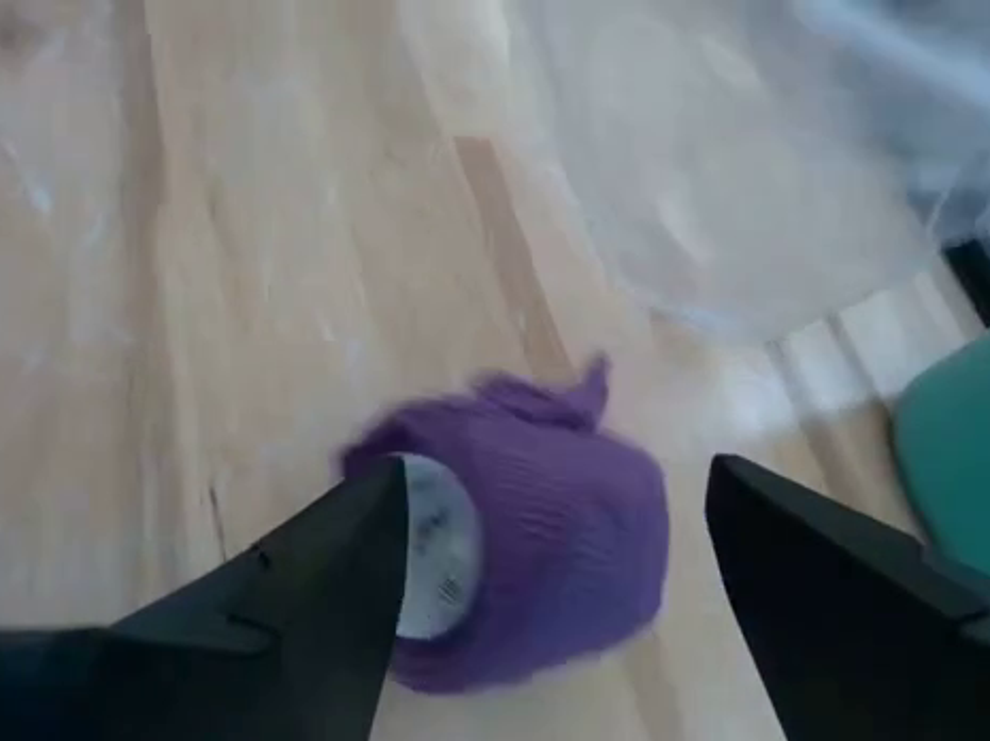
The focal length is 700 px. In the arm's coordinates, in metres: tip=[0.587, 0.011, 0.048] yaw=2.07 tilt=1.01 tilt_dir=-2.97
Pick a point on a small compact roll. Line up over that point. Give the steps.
Small compact roll: at (531, 548)
Where the gripper would land: (552, 507)
Error right in the image ≈ -0.002 m
Error up in the image ≈ -0.006 m
Image right, in the arm's axes = (cos(yaw), sin(yaw)) = (cos(2.07), sin(2.07)) = (-0.479, 0.878)
Image up, in the arm's axes = (-sin(yaw), cos(yaw)) = (-0.878, -0.479)
Move = error right * image right + error up * image up = -0.002 * (-0.479, 0.878) + (-0.006) * (-0.878, -0.479) = (0.006, 0.001) m
New position = tip + move = (0.587, 0.011) + (0.006, 0.001) = (0.593, 0.012) m
Length of the move = sqrt(0.006^2 + 0.001^2) = 0.006 m
Lined up before moving (within 0.02 m)? 0.006 < 0.02, so yes
